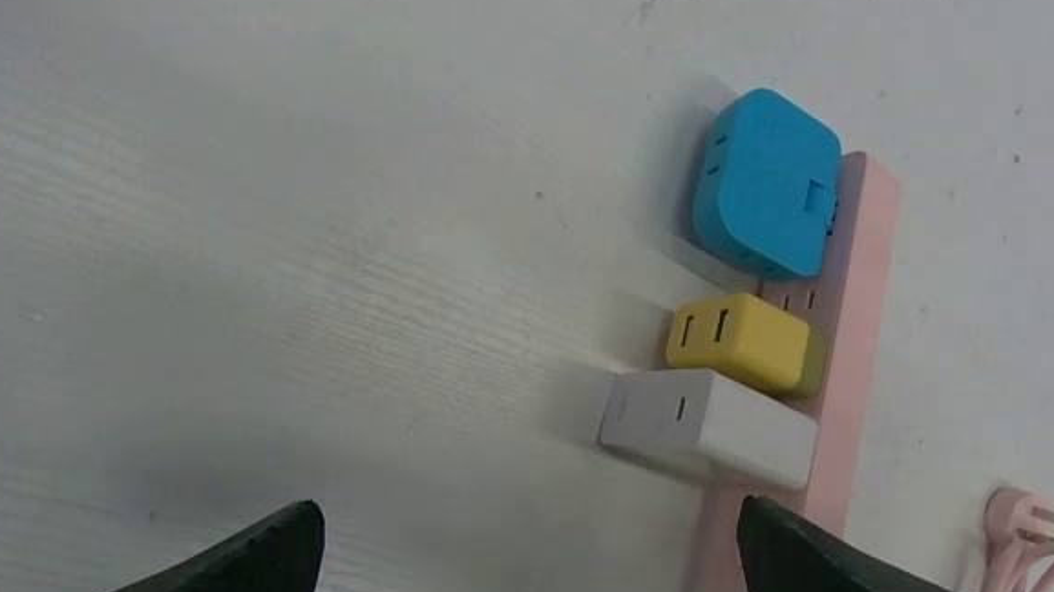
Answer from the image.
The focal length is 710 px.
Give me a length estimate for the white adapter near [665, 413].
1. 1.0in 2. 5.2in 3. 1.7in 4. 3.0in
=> 4.
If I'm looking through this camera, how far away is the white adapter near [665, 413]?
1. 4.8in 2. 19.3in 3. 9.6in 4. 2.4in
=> 3.
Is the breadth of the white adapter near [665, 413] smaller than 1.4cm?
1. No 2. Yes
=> 1.
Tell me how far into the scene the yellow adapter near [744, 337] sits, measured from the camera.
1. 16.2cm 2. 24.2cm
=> 2.
